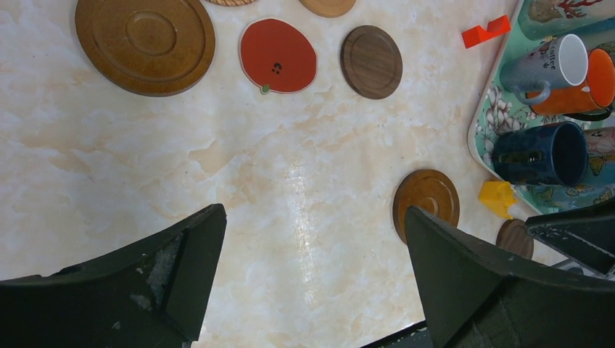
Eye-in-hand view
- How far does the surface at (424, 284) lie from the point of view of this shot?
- Close to 12.3cm.
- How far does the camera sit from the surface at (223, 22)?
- I'd say 31.0cm.
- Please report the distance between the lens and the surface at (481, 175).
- That's 47.3cm.
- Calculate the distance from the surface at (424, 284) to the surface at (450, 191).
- Somewhere around 34.2cm.
